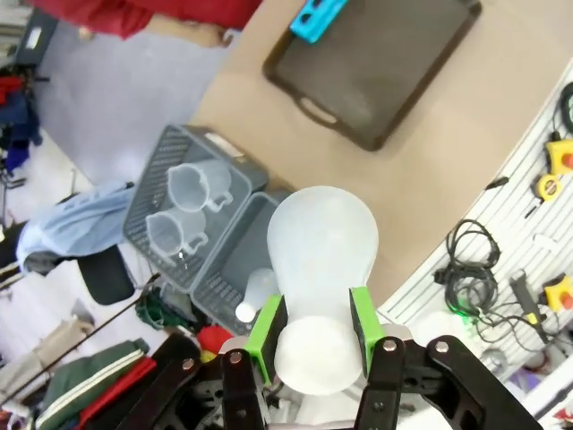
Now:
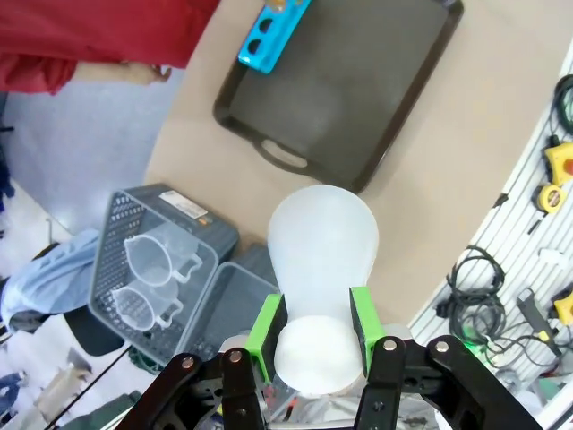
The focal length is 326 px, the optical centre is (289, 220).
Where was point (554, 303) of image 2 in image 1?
[545, 289]
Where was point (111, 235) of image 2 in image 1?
[156, 164]
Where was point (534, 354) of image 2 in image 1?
[523, 338]
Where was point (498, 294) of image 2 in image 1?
[492, 270]
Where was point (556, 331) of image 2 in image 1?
[544, 316]
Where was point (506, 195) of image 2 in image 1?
[507, 178]
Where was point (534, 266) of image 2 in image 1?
[528, 249]
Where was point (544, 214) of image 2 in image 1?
[541, 201]
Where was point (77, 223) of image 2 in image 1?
[103, 174]
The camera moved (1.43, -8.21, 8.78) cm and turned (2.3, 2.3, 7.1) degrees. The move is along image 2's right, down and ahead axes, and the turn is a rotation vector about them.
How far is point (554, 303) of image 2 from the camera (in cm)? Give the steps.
Same point in image 1: (545, 289)
Lens distortion: too large to triangulate
Depth ≈ 59.9 cm
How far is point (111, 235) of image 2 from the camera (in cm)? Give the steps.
Same point in image 1: (156, 164)
Lens distortion: too large to triangulate
Depth ≈ 54.5 cm
